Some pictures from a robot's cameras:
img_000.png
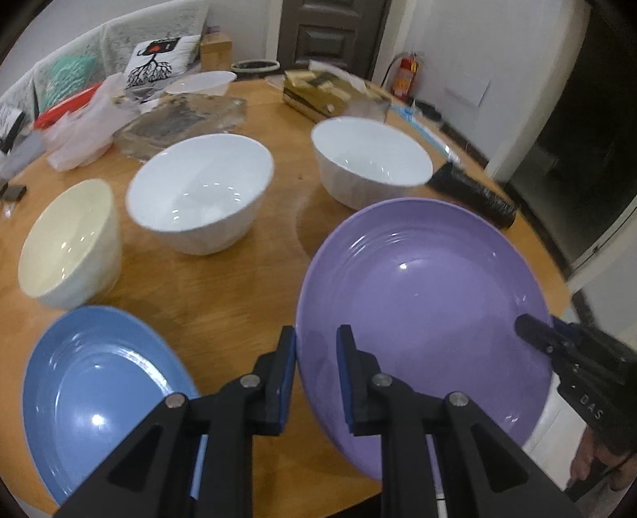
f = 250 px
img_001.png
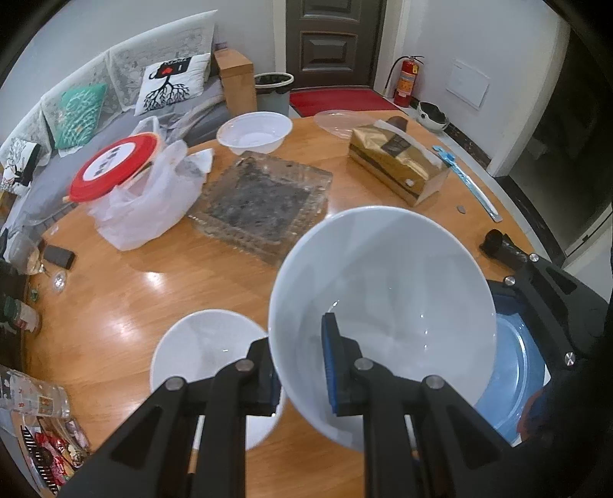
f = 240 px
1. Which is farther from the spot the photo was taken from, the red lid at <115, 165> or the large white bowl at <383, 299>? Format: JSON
{"value": "red lid"}
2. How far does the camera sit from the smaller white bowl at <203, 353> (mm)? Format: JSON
{"value_mm": 202}
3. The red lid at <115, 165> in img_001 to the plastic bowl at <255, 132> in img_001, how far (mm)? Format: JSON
{"value_mm": 295}
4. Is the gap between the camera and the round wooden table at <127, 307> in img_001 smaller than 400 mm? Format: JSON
{"value": true}
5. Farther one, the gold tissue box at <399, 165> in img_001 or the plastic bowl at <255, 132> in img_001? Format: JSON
{"value": "plastic bowl"}
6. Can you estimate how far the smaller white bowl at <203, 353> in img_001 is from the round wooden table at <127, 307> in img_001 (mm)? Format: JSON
{"value_mm": 157}
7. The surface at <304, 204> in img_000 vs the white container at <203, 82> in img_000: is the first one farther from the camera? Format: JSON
{"value": false}
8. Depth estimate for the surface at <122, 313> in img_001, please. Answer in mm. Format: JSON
{"value_mm": 245}
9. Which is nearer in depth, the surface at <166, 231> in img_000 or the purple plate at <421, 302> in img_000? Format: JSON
{"value": "surface at <166, 231> in img_000"}
